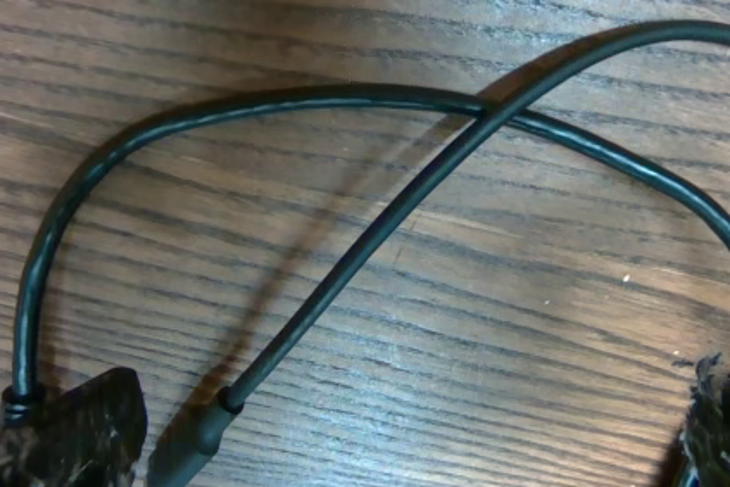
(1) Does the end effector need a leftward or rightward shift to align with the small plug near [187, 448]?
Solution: Left, judging by the image.
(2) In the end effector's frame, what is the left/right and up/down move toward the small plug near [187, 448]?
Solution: Move the gripper 5.0 centimetres left and 3.0 centimetres down.
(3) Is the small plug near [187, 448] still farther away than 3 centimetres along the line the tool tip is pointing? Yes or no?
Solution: no
